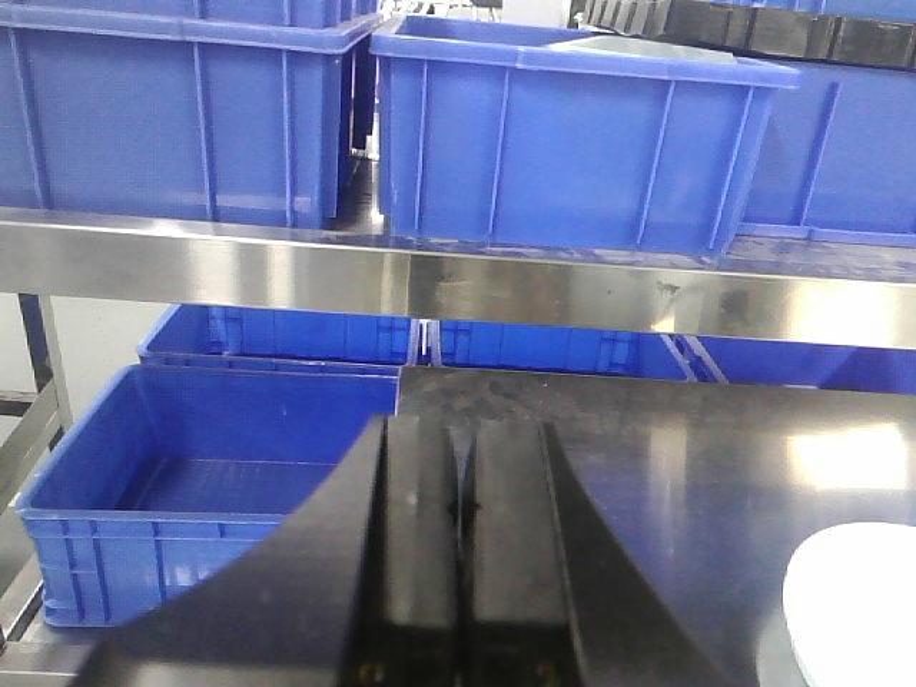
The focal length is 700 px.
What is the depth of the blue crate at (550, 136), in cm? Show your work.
Real span ≈ 31.8 cm
Edges: (381, 123), (756, 153)
Span in the image = √((756 − 381)² + (153 − 123)²) = 376 px
Distance from the camera = focal length × real span / span in the image = 700 × 31.8 / 376 = 59.2 cm
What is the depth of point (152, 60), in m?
0.545
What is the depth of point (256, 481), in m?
1.080
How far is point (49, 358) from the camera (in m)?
1.455
